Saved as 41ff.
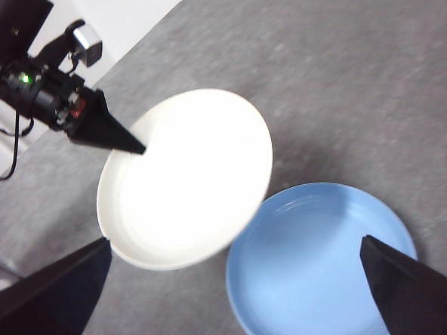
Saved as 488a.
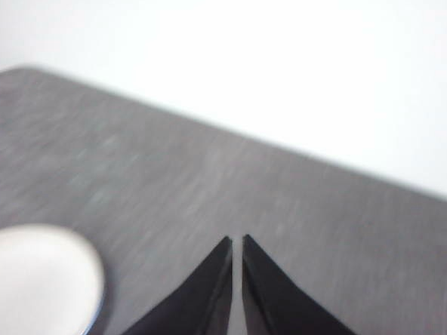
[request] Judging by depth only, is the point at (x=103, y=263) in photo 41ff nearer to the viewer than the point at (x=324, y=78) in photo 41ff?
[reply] Yes
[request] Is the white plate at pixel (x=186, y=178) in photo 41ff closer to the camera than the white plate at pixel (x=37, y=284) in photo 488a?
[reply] Yes
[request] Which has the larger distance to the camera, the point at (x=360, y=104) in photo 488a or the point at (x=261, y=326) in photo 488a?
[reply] The point at (x=360, y=104) in photo 488a
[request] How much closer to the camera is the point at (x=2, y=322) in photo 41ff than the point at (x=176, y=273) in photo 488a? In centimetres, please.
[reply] 41.9 cm
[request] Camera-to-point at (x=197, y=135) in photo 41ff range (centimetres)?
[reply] 37.9 cm
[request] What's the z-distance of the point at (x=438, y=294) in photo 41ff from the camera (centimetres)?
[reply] 8.0 cm
